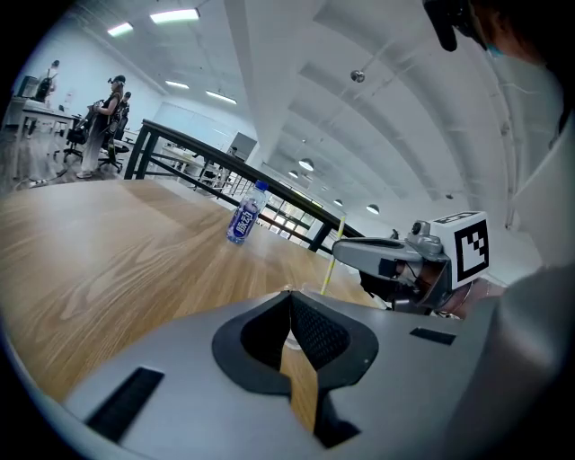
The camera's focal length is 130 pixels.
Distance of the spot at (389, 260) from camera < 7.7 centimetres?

No.

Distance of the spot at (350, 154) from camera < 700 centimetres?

Yes.

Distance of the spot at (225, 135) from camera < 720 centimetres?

Yes.

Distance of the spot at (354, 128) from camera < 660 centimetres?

Yes.

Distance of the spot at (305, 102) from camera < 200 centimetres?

No.

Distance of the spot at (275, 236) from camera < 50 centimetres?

No.

